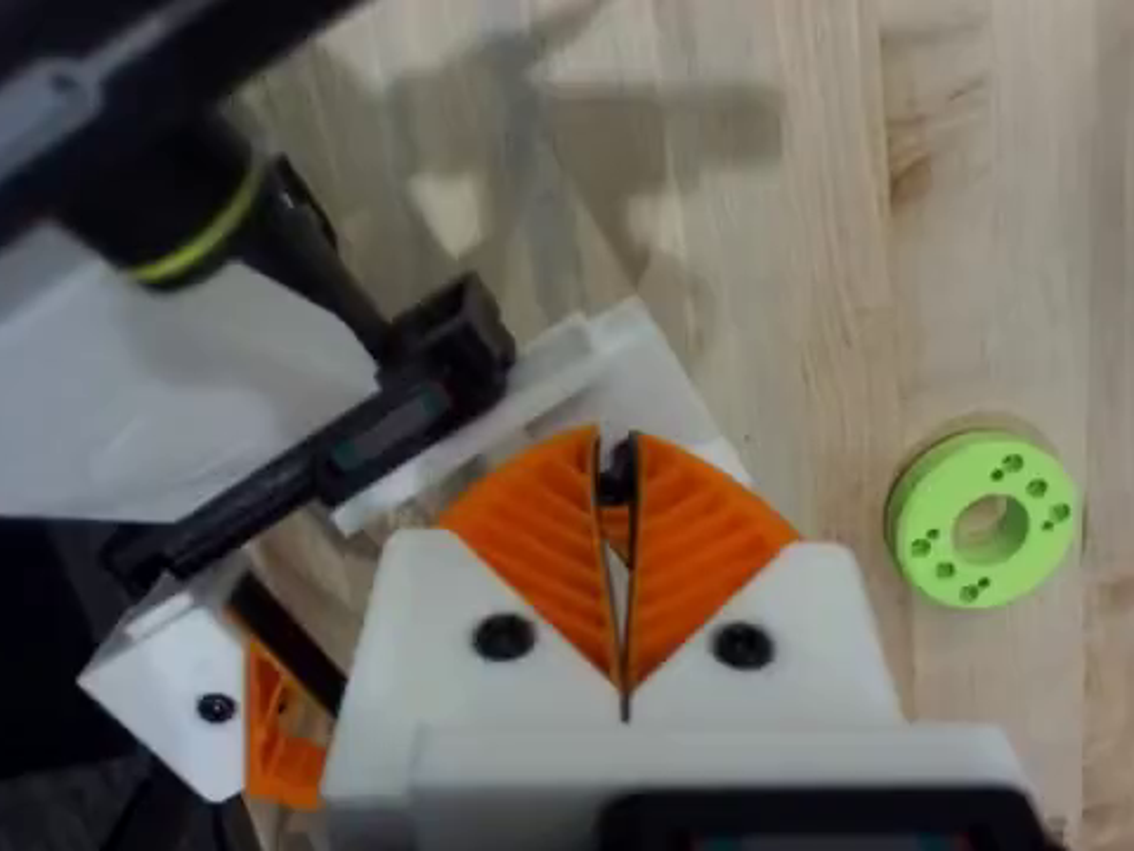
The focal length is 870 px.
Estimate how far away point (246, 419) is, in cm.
16.4
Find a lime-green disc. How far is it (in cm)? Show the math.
Position in the image: (981, 521)
Endpoints: (916, 585), (1046, 455)
Size in pixels = √((1046 − 916)² + (585 − 455)²) = 184 px
Physical size ≈ 8.5 cm
Depth = focal length × physical size / size in pixels = 870 × 8.5 / 184 = 40.2 cm
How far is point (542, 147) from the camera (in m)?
0.359
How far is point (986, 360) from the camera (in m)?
0.404
